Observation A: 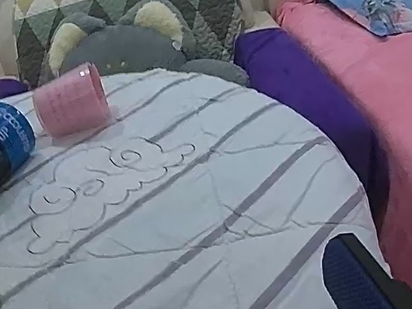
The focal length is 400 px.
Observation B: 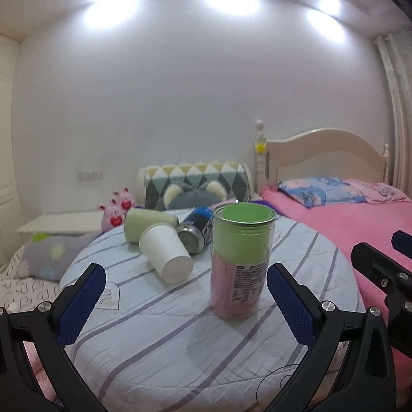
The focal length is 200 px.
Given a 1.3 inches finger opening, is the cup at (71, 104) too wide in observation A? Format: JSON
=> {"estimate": true}
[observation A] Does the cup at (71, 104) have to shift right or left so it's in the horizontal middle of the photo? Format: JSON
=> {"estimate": "right"}
